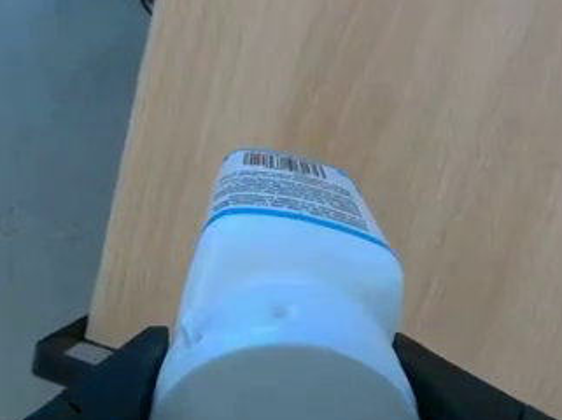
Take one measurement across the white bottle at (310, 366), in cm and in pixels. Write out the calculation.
Physical span ≈ 3.5 cm
Opposite edges: (176, 328), (411, 395)
Span in the image = sqrt((411 - 176)^2 + (395 - 328)^2) = 244 px
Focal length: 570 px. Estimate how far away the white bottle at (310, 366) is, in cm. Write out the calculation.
Distance from the camera = focal length * physical span / span in the image = 570 * 3.5 / 244 = 8.2 cm
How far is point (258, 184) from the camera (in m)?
0.108
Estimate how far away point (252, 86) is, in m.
0.180
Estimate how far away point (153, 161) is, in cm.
19.1
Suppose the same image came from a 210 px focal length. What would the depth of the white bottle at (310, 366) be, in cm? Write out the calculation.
Distance from the camera = focal length * physical span / span in the image = 210 * 3.5 / 244 = 3.0 cm
